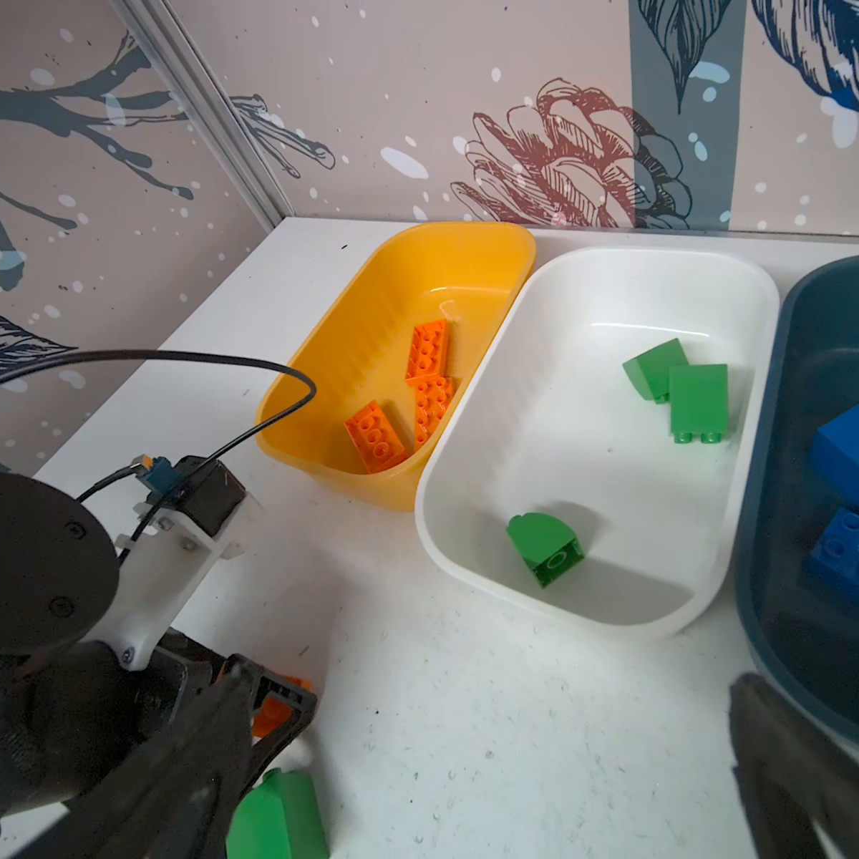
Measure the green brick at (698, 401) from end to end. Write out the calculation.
Actual span ≈ 4.2 cm
Edge pixels: (698, 365), (700, 439)
Apparent span = sqrt((700 - 698)^2 + (439 - 365)^2) = 74 px
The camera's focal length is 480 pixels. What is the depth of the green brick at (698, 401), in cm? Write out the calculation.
Depth = focal length * actual span / apparent span = 480 * 4.2 / 74 = 27.2 cm
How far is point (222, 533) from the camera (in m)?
0.241
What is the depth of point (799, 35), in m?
0.336
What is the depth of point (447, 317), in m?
0.456
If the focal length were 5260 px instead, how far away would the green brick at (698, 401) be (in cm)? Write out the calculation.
Depth = focal length * actual span / apparent span = 5260 * 4.2 / 74 = 298.5 cm
